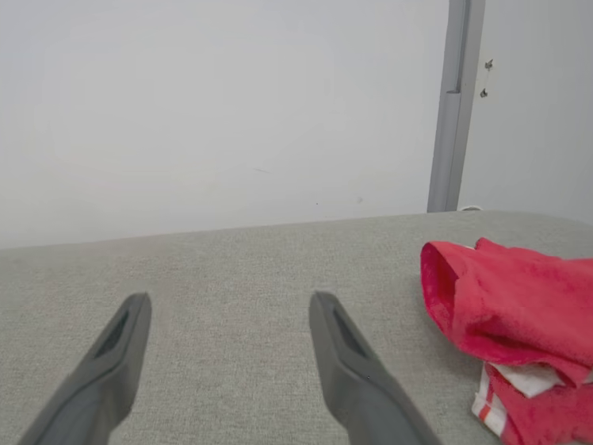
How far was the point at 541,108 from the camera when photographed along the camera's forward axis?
25.91 inches

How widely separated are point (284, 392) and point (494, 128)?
57.3 centimetres

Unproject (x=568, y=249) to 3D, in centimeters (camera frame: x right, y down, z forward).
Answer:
(24.3, 2.5, 39.8)

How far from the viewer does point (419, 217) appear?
46.1 cm

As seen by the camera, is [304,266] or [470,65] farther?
[470,65]

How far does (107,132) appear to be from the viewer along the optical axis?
1.758ft

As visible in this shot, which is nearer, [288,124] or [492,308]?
[492,308]

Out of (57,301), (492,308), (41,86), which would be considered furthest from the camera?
(41,86)

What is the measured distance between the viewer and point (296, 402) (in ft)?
0.780

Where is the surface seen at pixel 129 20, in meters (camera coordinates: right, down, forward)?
(-0.214, -0.264, 0.482)

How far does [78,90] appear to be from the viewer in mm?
505

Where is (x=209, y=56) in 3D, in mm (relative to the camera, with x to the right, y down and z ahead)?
(-116, -223, 520)

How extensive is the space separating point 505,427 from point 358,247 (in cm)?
19.9

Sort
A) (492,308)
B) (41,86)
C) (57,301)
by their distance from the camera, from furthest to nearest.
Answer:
(41,86) > (57,301) > (492,308)

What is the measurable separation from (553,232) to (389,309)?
0.226 meters

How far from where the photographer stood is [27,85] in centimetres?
48.8

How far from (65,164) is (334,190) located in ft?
1.372

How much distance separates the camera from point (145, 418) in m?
0.224

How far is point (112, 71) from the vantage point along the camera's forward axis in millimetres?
504

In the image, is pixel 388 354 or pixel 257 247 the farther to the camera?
pixel 257 247

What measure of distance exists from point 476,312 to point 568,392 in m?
0.066

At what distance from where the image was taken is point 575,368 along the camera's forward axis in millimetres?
215

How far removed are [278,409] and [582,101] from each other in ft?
2.207
